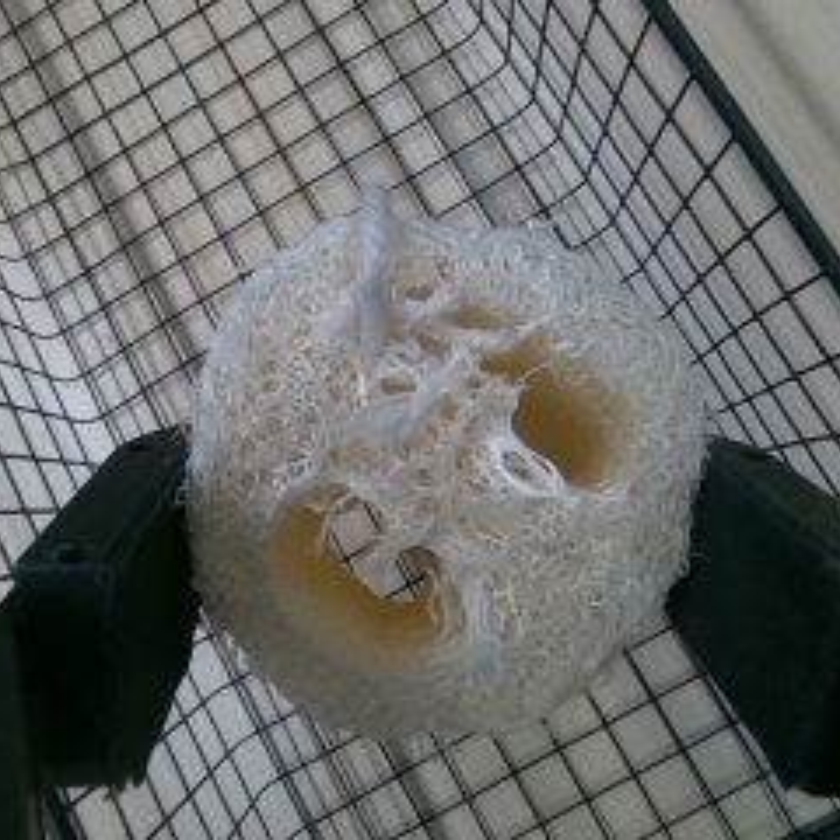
What's the pale loofah sponge's width? (in m) Digits only.
0.055
For this image, determine the depth of the pale loofah sponge. (in m) Digits only.
0.074
